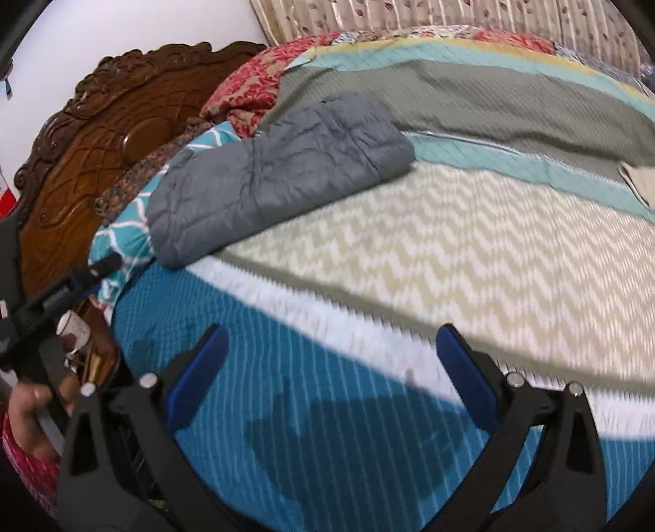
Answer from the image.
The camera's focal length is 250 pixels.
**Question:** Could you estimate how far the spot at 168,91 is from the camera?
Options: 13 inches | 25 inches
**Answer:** 25 inches

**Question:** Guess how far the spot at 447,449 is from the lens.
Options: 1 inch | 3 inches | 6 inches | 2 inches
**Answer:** 6 inches

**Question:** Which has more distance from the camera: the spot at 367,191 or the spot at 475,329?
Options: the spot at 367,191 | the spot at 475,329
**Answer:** the spot at 367,191

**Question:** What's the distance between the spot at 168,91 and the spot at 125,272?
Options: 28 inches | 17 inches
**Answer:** 28 inches

